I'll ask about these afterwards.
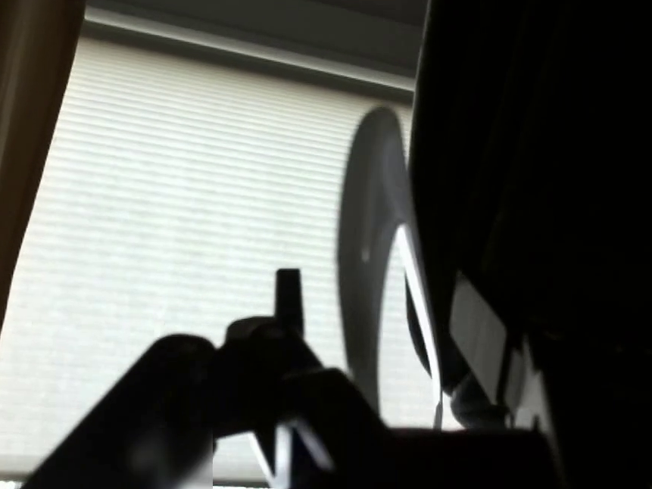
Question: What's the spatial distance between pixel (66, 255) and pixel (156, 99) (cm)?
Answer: 38.7 cm

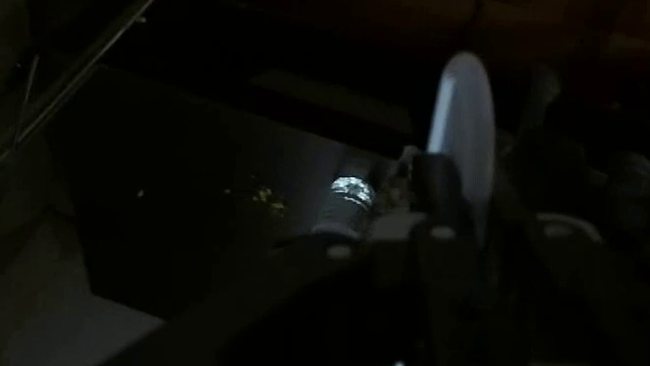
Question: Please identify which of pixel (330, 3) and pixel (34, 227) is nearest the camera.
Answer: Pixel (330, 3)

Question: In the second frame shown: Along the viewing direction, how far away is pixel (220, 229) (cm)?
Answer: 105.0 cm

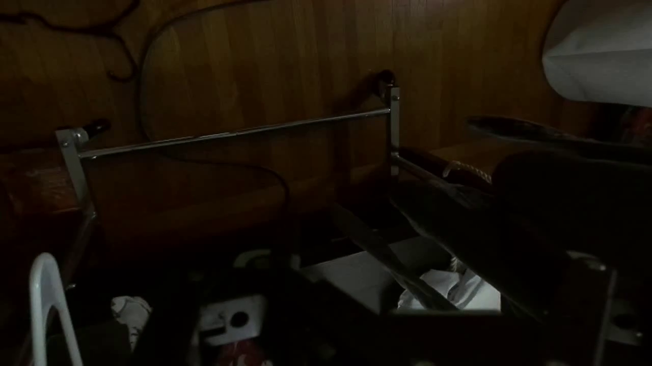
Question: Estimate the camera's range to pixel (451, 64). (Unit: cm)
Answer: 104.4 cm

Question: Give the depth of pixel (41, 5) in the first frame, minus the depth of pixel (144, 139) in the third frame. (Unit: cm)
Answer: 17.6 cm

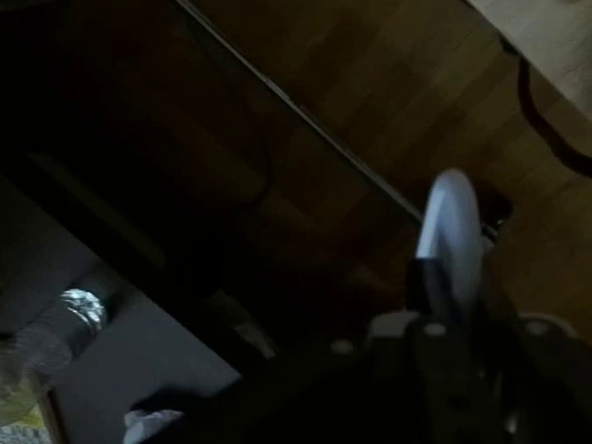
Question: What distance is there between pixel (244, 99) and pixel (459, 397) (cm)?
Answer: 95.9 cm

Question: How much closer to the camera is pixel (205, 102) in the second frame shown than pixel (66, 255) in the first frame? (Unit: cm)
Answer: 17.7 cm

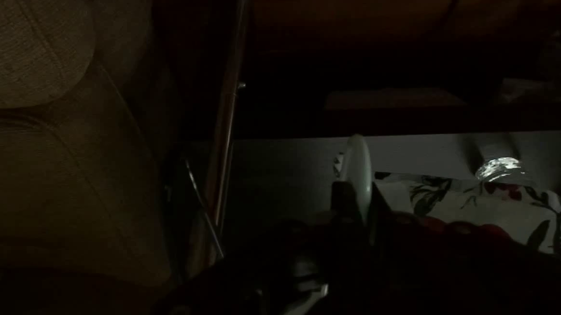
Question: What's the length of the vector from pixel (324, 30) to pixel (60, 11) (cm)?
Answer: 53.5 cm

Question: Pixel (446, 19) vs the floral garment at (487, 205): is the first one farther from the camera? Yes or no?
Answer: Yes

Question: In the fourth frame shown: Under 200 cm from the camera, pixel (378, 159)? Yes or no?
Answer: Yes

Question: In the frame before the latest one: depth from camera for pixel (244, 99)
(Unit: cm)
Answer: 102.2 cm

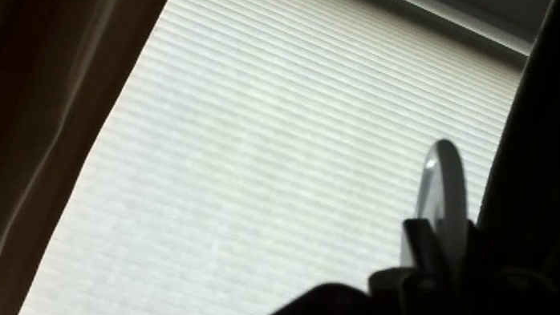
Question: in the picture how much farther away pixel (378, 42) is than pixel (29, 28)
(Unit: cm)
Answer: 29.1 cm

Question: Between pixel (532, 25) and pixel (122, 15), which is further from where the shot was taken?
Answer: Pixel (532, 25)

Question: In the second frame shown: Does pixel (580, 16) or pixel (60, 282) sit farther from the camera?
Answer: Pixel (60, 282)

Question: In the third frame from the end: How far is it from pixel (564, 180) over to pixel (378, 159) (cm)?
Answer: 27.7 cm

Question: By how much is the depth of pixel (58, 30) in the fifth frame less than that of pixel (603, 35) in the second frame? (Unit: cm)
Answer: 70.8 cm

